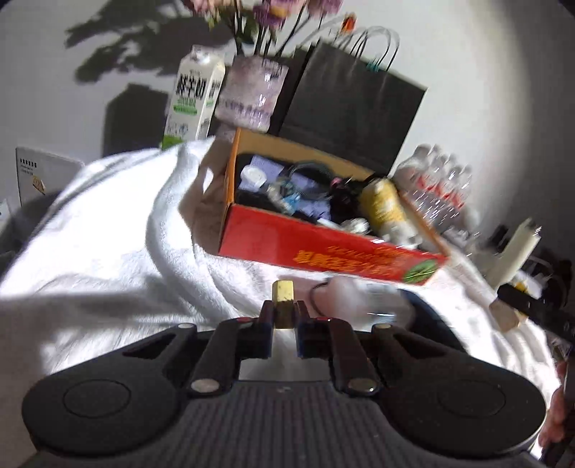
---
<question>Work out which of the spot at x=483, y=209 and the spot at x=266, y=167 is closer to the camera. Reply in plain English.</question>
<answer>The spot at x=266, y=167, it seems.</answer>
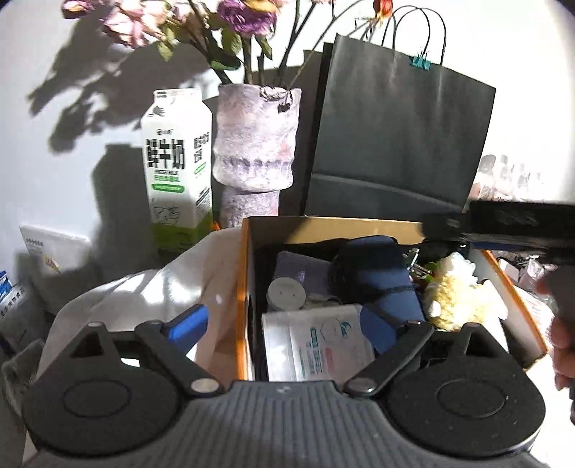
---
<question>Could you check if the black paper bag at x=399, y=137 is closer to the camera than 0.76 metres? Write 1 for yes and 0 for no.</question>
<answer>1</answer>
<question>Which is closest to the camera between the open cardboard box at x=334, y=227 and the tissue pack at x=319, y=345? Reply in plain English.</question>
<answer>Pretty sure it's the tissue pack.</answer>
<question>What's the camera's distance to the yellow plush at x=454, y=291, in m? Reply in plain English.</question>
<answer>Maybe 0.230 metres.</answer>
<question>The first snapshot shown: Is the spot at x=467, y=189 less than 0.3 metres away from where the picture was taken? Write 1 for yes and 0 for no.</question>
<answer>0</answer>
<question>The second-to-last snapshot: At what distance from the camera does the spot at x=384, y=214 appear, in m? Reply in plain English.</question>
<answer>The depth is 0.388 metres.</answer>
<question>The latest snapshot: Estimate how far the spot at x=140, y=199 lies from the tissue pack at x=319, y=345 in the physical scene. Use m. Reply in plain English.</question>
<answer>approx 0.529 metres</answer>
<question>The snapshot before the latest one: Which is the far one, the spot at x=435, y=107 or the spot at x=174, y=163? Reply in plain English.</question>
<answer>The spot at x=435, y=107, it's more distant.</answer>
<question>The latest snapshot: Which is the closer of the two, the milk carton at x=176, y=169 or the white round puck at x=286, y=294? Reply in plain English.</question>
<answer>The closer one is the white round puck.</answer>
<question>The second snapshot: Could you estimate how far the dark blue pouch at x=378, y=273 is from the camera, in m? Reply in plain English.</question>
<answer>Approximately 0.251 metres.</answer>
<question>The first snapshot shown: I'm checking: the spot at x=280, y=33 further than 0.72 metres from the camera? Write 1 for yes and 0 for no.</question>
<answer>0</answer>
